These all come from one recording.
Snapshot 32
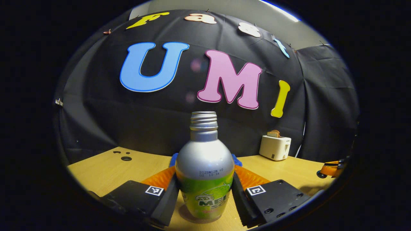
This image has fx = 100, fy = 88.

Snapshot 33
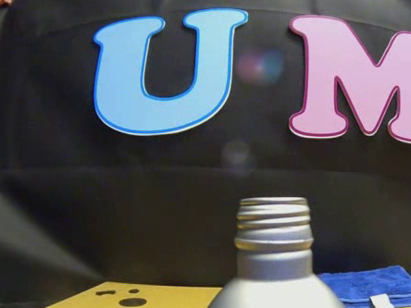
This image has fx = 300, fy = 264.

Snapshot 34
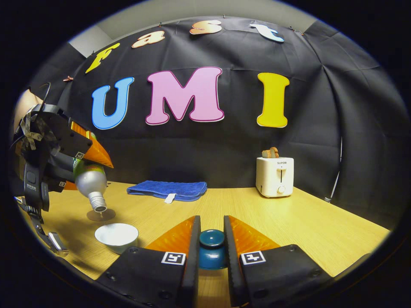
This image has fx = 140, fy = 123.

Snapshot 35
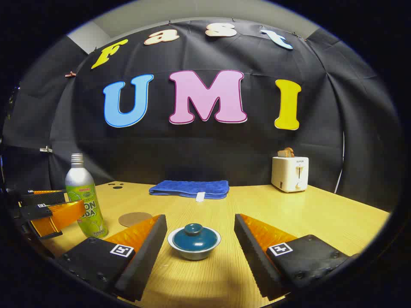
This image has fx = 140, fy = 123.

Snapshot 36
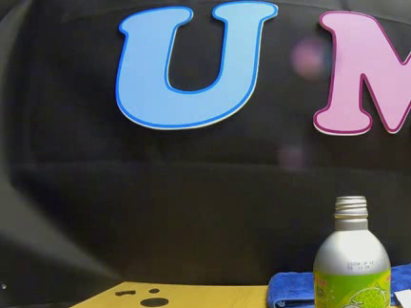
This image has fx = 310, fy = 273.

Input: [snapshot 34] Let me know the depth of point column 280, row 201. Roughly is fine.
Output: That's 423 mm.
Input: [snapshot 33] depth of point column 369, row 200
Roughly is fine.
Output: I'd say 525 mm.
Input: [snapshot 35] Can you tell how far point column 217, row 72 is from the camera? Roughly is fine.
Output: It's roughly 586 mm from the lens.
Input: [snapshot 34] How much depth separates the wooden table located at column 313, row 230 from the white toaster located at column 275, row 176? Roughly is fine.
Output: The white toaster located at column 275, row 176 is 263 mm farther back.
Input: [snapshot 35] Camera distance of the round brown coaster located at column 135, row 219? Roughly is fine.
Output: Somewhere near 298 mm.
